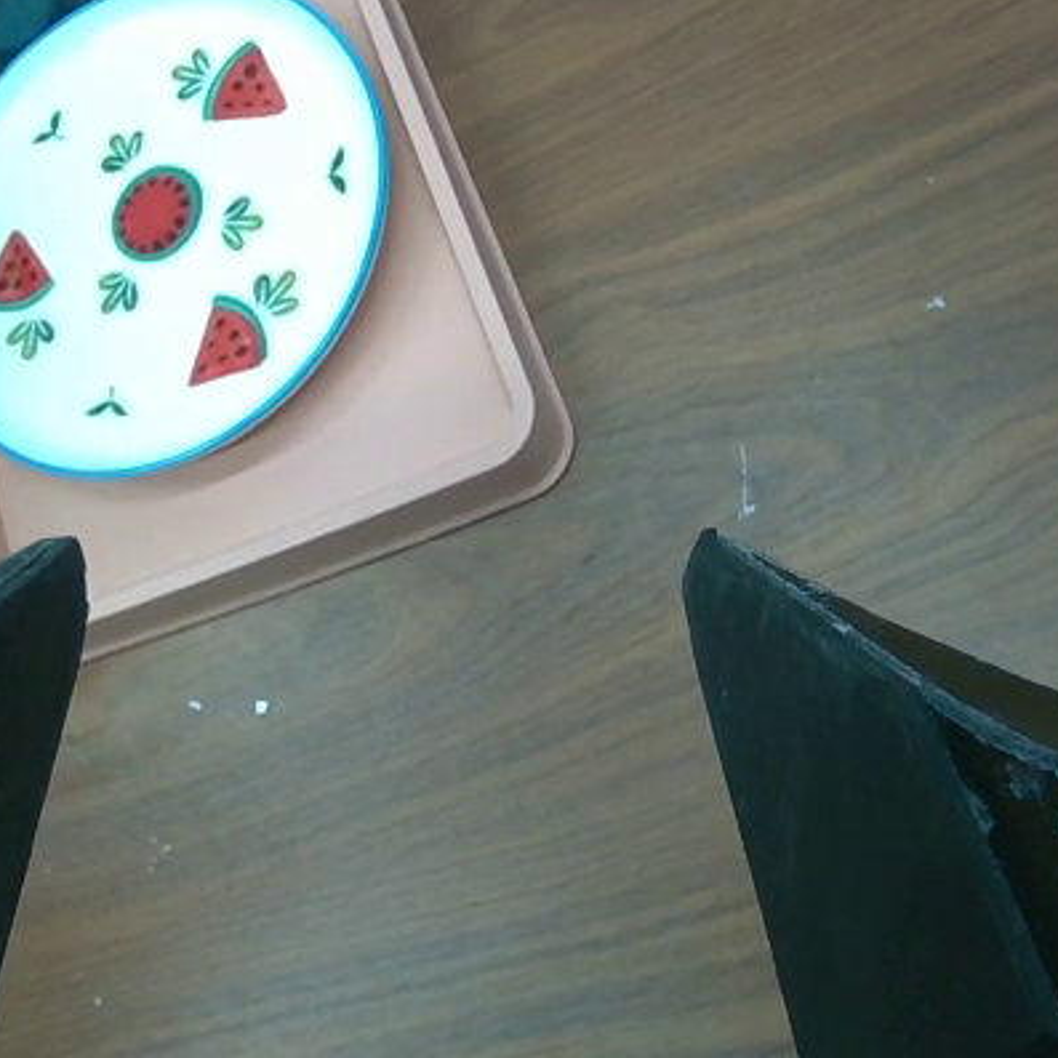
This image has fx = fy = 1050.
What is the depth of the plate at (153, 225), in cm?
39.8
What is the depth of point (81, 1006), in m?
0.38
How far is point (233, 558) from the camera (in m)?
0.36
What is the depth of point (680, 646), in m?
0.34
